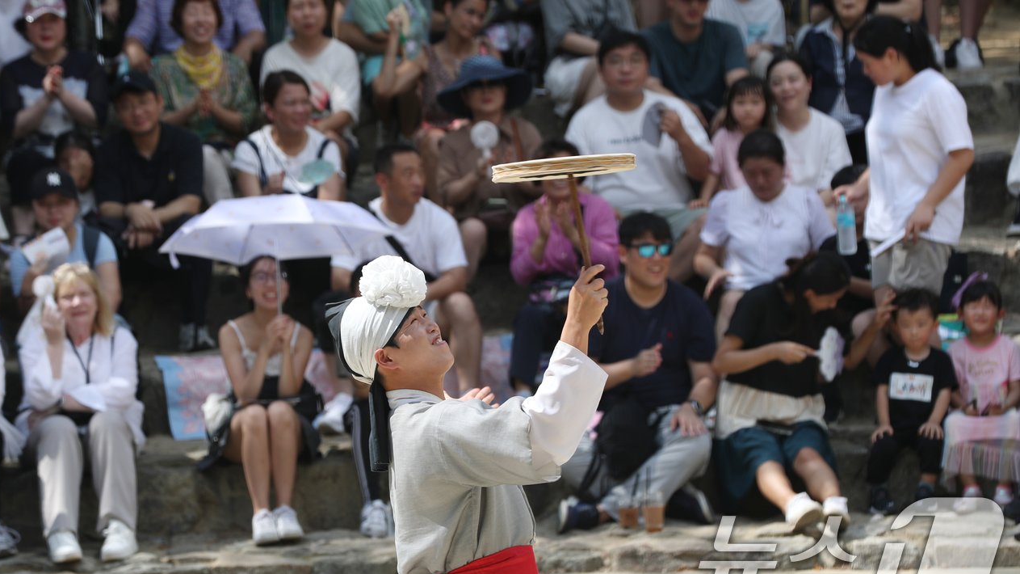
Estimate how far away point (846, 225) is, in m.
13.258
